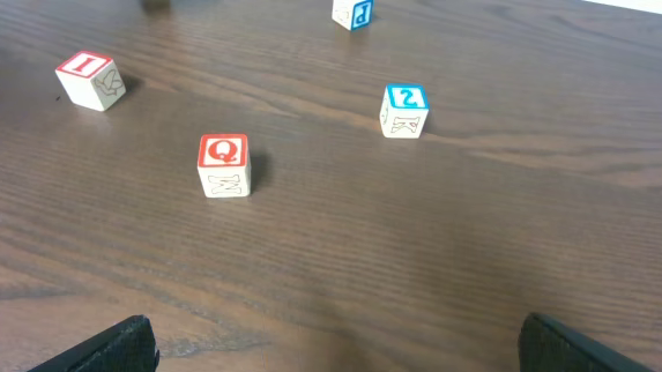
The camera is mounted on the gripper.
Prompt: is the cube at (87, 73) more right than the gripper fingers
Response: No

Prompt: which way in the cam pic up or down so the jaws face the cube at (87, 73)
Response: Up

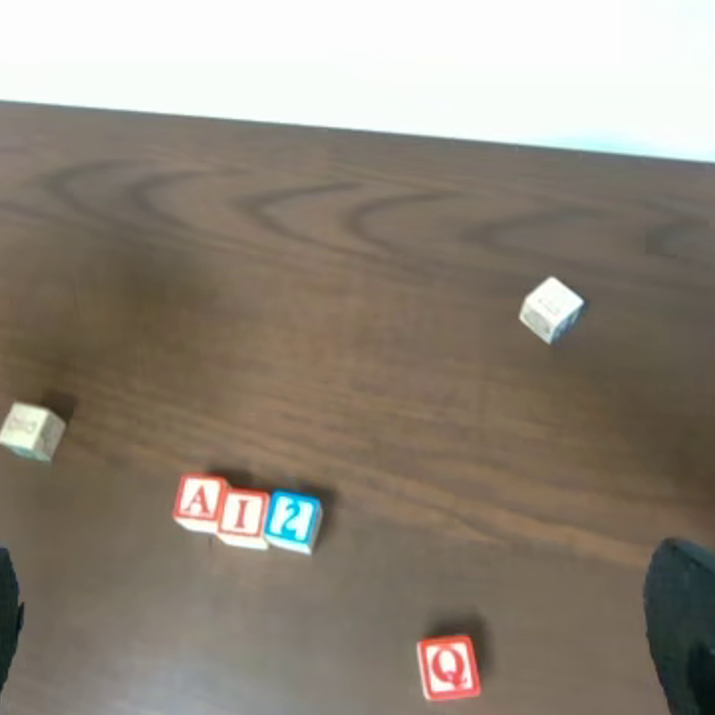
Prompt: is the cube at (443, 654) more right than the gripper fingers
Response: Yes

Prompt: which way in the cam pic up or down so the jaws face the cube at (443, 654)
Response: Down

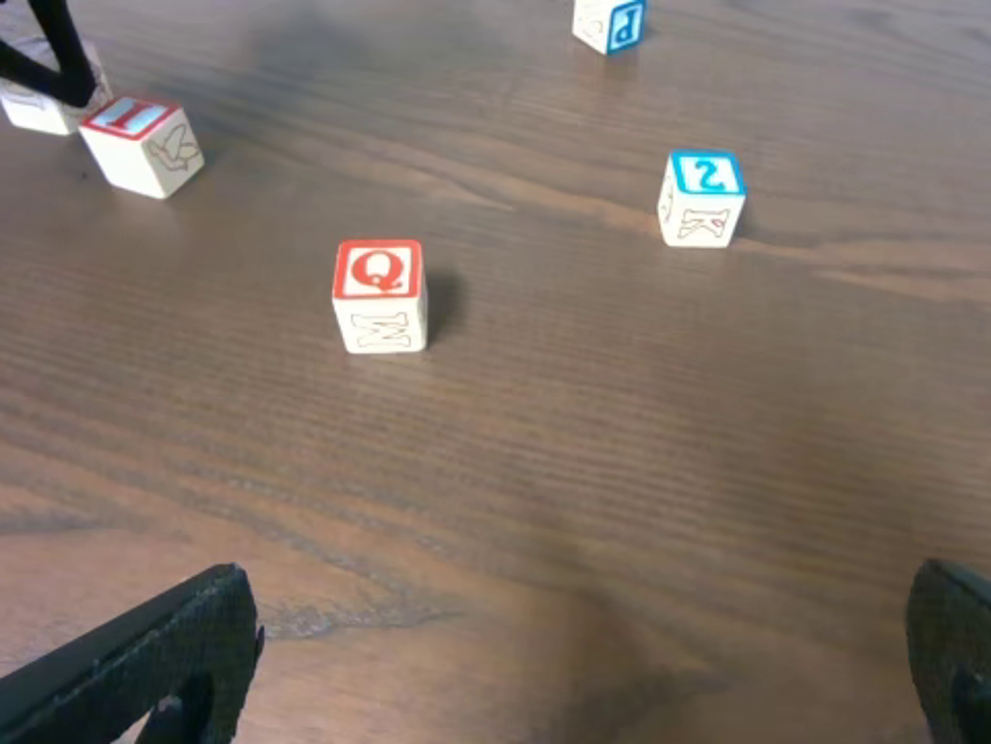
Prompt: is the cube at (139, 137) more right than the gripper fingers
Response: No

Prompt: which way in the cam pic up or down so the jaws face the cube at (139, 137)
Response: Up

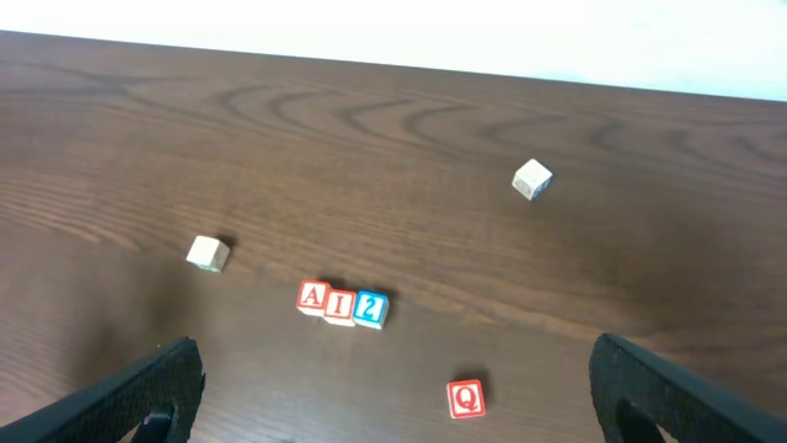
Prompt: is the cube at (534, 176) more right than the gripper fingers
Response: Yes

